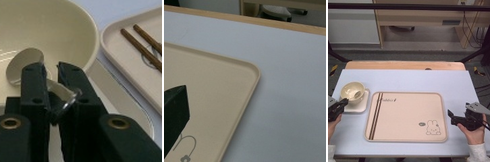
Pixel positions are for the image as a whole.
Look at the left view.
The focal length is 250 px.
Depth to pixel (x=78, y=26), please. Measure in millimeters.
188 millimeters.

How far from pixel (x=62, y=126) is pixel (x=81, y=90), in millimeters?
14 millimeters.

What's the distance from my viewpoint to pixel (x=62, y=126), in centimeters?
8.7 centimeters.

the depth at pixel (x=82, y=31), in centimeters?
18.4 centimeters.

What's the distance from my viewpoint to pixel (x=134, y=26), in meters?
0.273 meters.

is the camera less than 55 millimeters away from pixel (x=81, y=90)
No.

